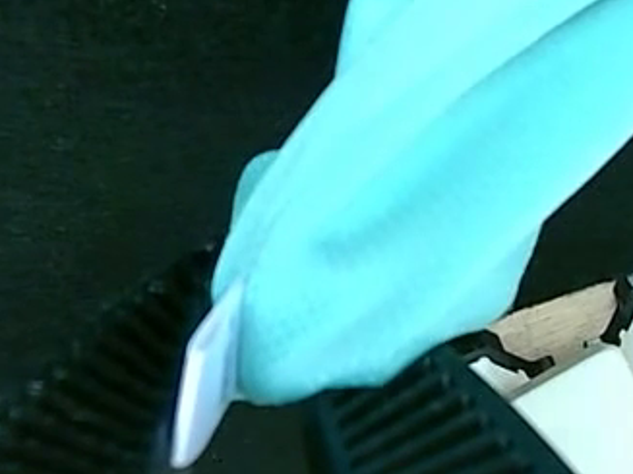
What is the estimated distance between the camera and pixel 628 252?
8.80 inches

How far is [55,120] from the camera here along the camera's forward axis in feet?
0.58

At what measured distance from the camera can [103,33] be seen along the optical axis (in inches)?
6.53

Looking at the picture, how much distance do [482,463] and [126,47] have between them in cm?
11.0

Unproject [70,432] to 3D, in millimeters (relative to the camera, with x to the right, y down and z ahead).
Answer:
(-25, 20, 93)

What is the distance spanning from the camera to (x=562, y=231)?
218mm

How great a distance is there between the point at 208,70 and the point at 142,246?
4.8cm

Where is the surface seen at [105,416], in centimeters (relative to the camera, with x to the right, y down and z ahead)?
(-2.2, 1.9, 9.6)

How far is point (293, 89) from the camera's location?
17.9 cm

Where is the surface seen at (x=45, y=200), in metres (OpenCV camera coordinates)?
(-0.058, -0.008, 0.190)

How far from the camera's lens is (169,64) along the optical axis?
0.564ft

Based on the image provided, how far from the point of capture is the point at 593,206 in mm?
213

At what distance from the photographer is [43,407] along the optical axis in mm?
94

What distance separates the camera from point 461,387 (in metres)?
0.10
